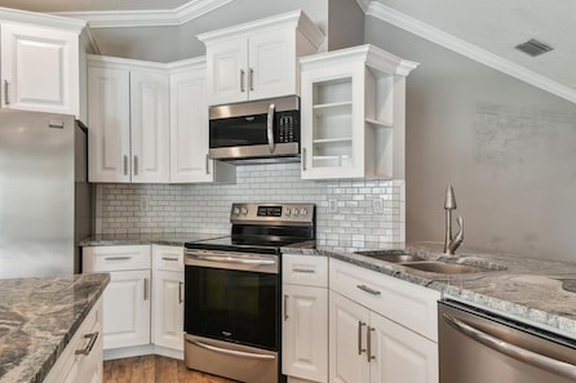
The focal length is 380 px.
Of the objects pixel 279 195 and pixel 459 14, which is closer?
pixel 279 195

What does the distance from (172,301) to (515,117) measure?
13.5ft

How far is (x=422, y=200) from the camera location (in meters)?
3.84

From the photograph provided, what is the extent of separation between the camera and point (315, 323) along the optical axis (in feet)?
7.49

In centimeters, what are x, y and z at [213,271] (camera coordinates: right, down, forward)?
(-50, 55, 255)

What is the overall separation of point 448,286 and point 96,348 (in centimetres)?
124

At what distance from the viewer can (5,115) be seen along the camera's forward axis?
2.46 m

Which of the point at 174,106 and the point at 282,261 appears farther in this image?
the point at 174,106

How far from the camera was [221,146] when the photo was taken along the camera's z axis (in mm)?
2823

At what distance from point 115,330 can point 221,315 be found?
0.94 meters

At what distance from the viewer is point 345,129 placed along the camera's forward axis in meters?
2.74

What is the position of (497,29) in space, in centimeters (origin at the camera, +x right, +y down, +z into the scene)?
(200, -155, 364)

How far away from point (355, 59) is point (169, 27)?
213 cm

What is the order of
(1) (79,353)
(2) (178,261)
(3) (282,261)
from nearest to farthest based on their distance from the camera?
(1) (79,353)
(3) (282,261)
(2) (178,261)

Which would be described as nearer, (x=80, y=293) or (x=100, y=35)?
(x=80, y=293)

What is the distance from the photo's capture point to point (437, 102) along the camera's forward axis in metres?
3.97

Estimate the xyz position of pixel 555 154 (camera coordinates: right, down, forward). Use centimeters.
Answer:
(324, -45, 455)

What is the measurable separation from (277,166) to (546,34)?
289 cm

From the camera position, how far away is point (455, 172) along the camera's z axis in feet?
13.1

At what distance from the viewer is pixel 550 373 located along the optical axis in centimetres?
95

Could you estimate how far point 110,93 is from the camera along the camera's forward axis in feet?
10.3

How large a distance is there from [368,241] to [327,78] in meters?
1.16

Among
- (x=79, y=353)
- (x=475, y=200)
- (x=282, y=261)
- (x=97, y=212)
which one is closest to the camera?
(x=79, y=353)
